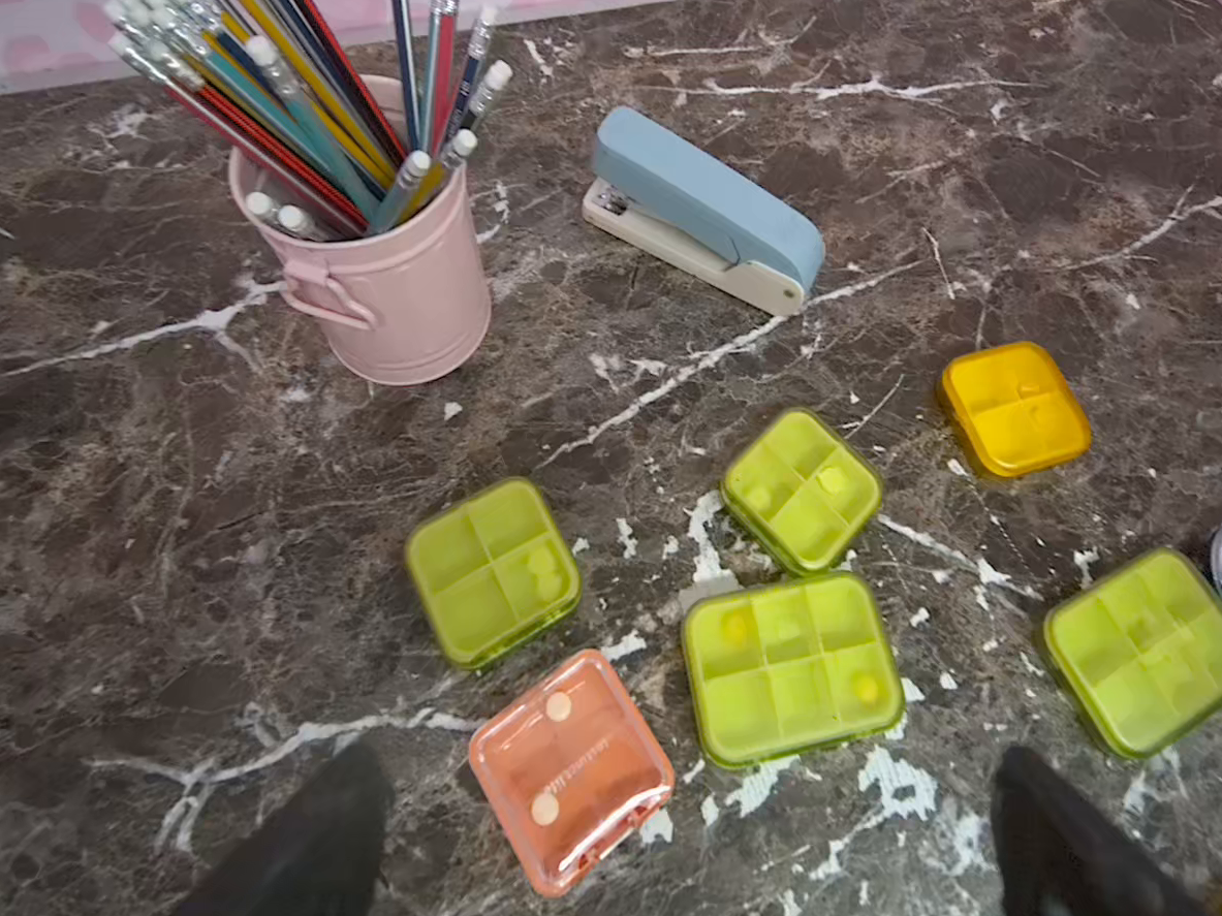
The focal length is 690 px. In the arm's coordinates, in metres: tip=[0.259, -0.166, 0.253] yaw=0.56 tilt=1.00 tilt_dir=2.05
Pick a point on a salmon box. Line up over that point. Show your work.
Salmon box: pixel (568, 767)
Where the gripper would land: (623, 809)
Offset right in the image: about -0.024 m
Offset up in the image: about 0.014 m
Image right, in the arm's axes = (cos(yaw), sin(yaw)) = (cos(0.56), sin(0.56)) = (0.847, 0.531)
Image up, in the arm's axes = (-sin(yaw), cos(yaw)) = (-0.531, 0.847)
Move = offset right * image right + offset up * image up = -0.024 * (0.847, 0.531) + 0.014 * (-0.531, 0.847) = (-0.028, -0.001) m
Goal = tip + move = (0.259, -0.166) + (-0.028, -0.001) = (0.231, -0.167) m
Length of the move = sqrt((-0.028)^2 + (-0.001)^2) = 0.028 m
Lined up already (within 0.02 m)? 0.028 >= 0.02, so no
